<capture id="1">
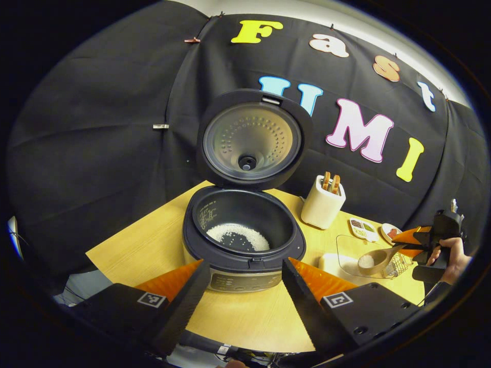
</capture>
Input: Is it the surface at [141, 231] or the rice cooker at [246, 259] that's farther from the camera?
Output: surface at [141, 231]
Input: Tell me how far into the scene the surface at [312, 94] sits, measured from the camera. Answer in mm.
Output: 665
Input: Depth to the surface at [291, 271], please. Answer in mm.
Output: 111
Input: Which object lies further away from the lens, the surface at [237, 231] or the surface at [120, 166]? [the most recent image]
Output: surface at [120, 166]
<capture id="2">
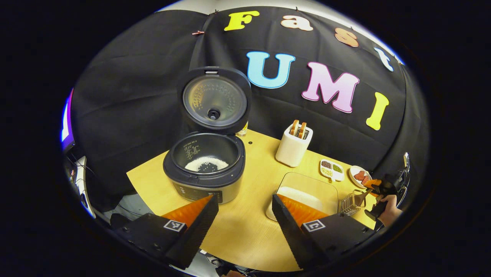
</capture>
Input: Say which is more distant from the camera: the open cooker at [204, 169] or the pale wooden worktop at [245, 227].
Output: open cooker
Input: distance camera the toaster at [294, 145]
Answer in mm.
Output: 502
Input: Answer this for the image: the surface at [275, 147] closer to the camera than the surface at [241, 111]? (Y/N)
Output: N
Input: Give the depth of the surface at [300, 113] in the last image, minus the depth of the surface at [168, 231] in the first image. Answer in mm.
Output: 282
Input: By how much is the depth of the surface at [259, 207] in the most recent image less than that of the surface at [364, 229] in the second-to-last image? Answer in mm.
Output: 245
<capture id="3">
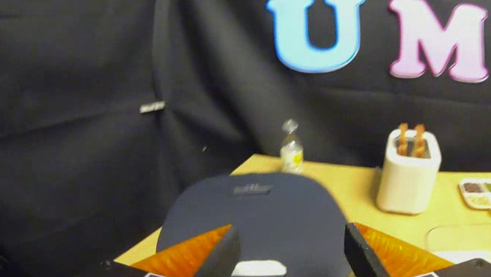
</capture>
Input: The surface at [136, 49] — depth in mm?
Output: 832
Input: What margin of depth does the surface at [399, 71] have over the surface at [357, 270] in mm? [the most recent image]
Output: 480
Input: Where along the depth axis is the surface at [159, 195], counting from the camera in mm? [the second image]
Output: 306
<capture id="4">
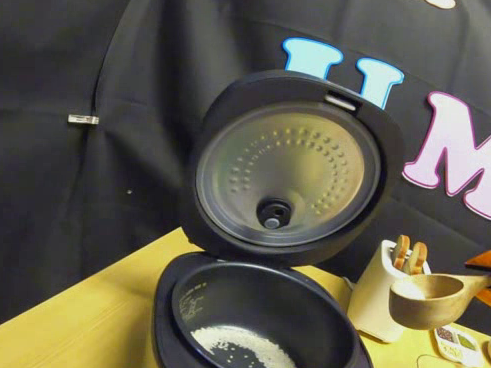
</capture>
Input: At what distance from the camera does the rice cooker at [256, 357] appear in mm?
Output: 354
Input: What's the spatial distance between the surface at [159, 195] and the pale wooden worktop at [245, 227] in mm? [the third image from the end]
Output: 311
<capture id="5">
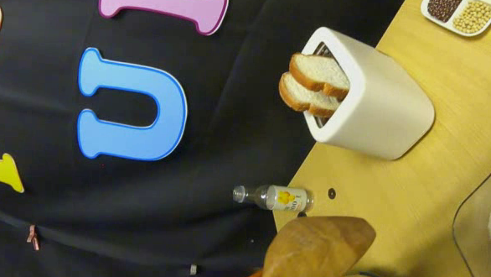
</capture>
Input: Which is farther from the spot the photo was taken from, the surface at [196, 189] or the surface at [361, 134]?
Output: surface at [196, 189]
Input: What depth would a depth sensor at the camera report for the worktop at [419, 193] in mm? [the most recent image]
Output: 351
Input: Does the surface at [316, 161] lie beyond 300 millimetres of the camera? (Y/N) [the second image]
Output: Y
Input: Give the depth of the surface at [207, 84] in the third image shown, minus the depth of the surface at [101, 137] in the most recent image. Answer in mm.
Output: 189
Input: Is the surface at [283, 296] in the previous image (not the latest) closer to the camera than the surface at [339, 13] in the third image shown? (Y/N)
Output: Y
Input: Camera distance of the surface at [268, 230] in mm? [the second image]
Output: 263
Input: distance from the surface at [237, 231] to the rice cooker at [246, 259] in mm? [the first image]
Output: 187
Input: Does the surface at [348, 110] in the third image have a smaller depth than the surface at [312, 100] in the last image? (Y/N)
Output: N
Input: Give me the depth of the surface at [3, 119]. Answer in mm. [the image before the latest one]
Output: 594
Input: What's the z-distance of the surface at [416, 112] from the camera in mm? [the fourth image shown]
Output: 765
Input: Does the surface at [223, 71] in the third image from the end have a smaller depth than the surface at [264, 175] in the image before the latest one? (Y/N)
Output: N
